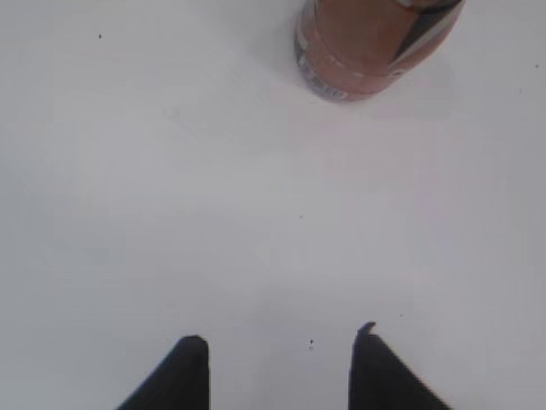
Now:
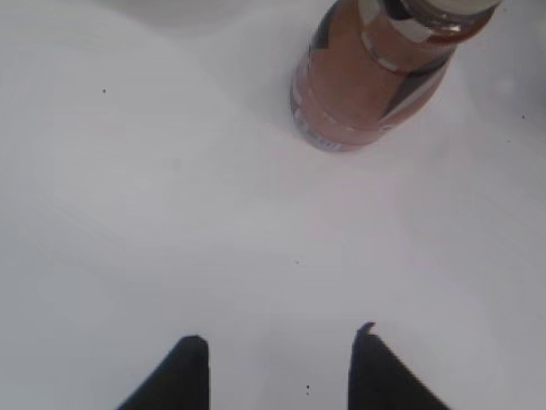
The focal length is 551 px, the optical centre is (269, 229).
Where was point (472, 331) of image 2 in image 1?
[478, 285]
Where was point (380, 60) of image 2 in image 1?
out of view
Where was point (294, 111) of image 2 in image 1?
[299, 57]
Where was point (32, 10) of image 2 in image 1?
out of view
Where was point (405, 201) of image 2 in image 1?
[412, 153]
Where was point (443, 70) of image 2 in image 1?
[459, 6]
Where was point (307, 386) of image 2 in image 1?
[311, 340]
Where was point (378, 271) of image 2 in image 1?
[384, 224]
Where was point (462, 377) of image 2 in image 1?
[467, 331]
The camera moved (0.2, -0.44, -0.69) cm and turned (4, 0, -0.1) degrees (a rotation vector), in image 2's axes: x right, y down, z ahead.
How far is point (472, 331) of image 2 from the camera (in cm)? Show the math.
In image 1: (478, 285)
Lens distortion: small
Without the rotation = (478, 285) rotated by (-4, 0, 0.1) degrees = (480, 325)
Disparity in x = 480 - 472 = 8 px, too small to triangulate
Depth ≈ 30.9 cm
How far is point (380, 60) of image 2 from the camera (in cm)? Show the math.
In image 1: out of view, so can't triangulate
Depth ≈ 19.6 cm
